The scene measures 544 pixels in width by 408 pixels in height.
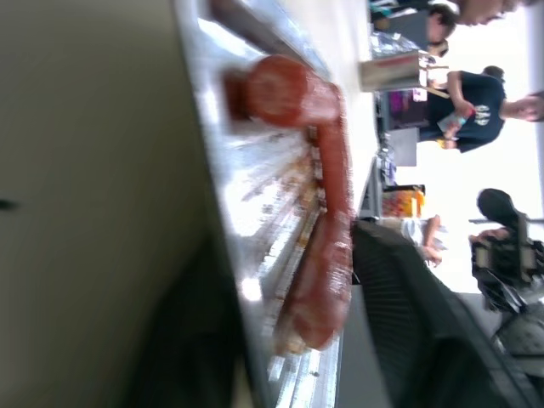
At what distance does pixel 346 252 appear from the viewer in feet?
0.361

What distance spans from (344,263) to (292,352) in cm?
3.1

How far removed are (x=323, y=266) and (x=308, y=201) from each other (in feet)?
0.115

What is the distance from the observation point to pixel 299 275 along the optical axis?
0.335ft

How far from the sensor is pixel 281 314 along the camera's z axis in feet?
0.300

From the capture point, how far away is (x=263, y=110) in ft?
0.253

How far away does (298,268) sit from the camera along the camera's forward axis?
0.348 feet

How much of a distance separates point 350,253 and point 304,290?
0.024m

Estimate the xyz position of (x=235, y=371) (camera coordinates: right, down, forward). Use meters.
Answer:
(-0.007, 0.033, 0.066)

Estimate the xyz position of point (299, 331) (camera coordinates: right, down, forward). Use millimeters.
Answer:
(8, 35, 91)

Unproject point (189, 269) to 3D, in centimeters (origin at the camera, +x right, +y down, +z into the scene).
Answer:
(-1.8, 1.4, 7.4)

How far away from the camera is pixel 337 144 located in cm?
13.8

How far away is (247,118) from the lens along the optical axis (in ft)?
0.273

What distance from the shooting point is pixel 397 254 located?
8.2cm

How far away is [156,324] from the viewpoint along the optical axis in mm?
62

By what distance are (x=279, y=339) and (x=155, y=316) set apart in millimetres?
35
